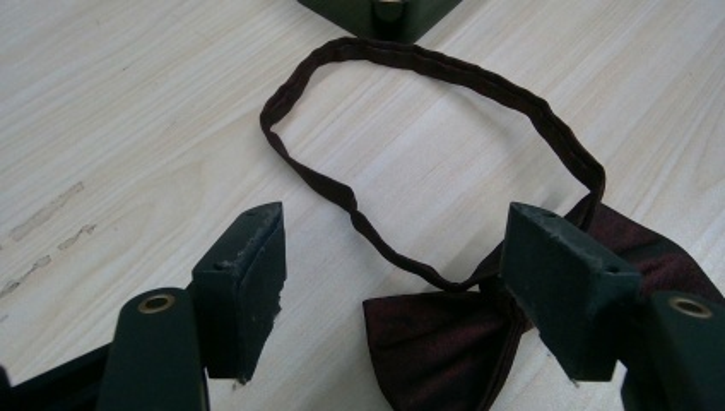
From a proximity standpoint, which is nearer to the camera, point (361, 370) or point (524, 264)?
point (524, 264)

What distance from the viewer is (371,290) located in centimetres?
15.2

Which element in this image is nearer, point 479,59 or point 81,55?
point 479,59

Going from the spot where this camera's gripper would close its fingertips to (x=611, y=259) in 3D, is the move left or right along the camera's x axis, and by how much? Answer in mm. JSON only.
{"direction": "right", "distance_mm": 37}

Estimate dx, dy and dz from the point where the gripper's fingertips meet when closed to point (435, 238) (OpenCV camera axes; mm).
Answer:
(21, 8, 48)

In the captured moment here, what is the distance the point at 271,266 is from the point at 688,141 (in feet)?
0.652

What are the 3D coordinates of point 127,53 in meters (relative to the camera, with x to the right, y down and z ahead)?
(-0.143, -0.092, 0.224)

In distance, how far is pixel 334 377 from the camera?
0.139m

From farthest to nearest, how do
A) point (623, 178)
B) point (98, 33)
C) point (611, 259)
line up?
point (98, 33) > point (623, 178) > point (611, 259)

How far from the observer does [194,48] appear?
222mm

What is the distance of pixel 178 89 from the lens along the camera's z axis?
0.684 ft

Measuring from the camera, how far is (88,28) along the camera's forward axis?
23.7cm

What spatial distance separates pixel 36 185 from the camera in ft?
0.613

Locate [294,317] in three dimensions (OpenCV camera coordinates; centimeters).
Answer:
(-2.7, 4.6, 15.0)

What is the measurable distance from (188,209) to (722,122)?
0.257m

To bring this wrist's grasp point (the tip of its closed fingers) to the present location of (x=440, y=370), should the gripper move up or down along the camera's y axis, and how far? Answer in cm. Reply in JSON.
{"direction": "down", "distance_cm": 5.1}

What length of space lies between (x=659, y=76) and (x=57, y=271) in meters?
0.308

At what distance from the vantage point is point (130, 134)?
0.197 m

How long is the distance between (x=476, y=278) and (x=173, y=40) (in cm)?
22.3

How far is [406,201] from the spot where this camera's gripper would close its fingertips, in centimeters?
5.8

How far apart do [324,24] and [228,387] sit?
0.199m

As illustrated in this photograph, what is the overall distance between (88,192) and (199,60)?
0.095 m

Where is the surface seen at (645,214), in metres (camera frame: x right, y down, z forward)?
(0.123, 0.004, 0.159)

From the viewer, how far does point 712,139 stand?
172mm

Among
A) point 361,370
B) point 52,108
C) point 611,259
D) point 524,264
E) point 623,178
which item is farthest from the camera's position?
point 52,108

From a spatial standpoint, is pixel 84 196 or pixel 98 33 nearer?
pixel 84 196

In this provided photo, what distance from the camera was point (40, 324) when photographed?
15.6 cm
